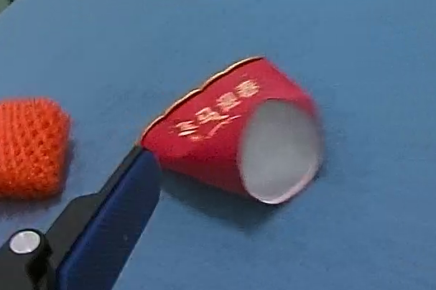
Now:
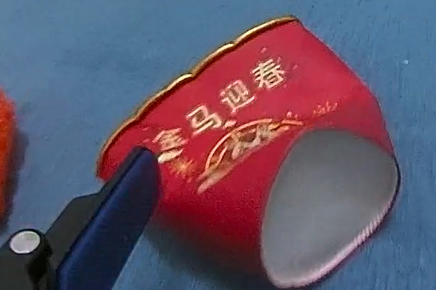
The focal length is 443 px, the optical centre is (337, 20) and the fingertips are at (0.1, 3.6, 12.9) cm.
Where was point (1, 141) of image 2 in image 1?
[62, 138]
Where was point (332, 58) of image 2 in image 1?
[290, 82]
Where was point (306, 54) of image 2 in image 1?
[272, 77]
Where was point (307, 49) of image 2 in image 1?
[273, 75]
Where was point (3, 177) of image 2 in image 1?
[61, 165]
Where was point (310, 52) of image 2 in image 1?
[275, 76]
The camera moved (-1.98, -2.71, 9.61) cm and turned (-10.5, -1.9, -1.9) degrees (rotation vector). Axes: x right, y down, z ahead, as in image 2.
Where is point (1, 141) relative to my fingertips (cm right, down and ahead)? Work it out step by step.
In image 1: (62, 138)
Lens distortion: large, but it mostly cancels out here
Without the rotation = (62, 138) rotated by (10.5, 1.9, 1.9) degrees = (87, 44)
Parallax in y = 44 − 141 = -97 px
Pixels from centre = 44 − 20 = 24 px
Depth = (focal length × move down − pixels from centre × move ahead) ÷ parallax = (443 × (-2.71) − 24 × 9.61) ÷ (-97) = (-1200.53 − 230.64) ÷ (-97) = -1431.17 ÷ (-97) = 14.8 cm
Right of the camera ≈ -14.8 cm
Down from the camera ≈ 5.3 cm
Offset = (right, down, depth) − fingertips = (-14.8, 5.3, 14.8) − (0.1, 3.6, 12.9) = (-14.9, 1.7, 1.9) cm
Would the fingertips close on that exact spot? no
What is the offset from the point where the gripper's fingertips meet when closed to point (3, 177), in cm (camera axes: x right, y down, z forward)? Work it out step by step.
In image 1: (61, 165)
Lens distortion: too large to triangulate
Depth ≈ 13.6 cm
Right of the camera ≈ -13.8 cm
Down from the camera ≈ 6.5 cm
Offset = (right, down, depth) − fingertips = (-13.8, 6.5, 13.6) − (0.1, 3.6, 12.9) = (-13.9, 2.9, 0.7) cm
Would the fingertips close on that exact spot? no
